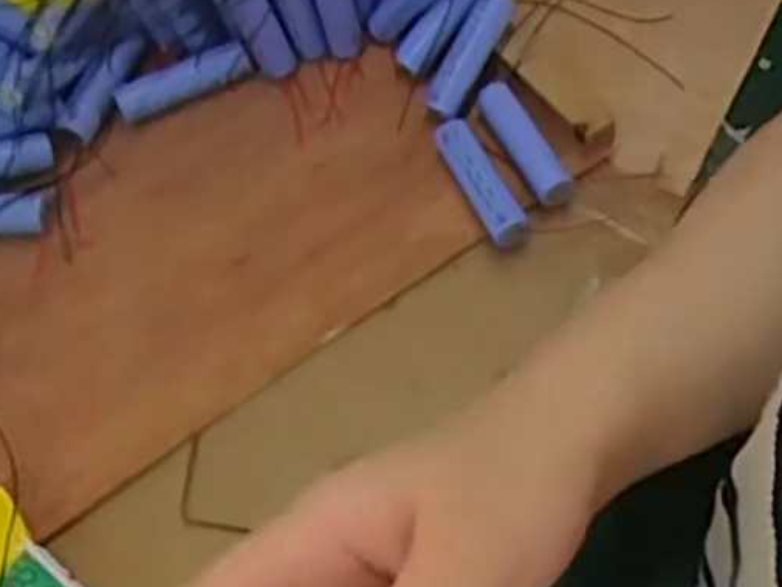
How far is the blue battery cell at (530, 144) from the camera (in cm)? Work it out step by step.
Endpoints: (486, 85), (565, 204)
Real size ~ 6.7 cm
Size in the image = sqrt((565 - 486)**2 + (204 - 85)**2) = 143 px
Focal length ~ 1130 px
Distance from the camera = focal length * real size / size in the image = 1130 * 6.7 / 143 = 52.9 cm
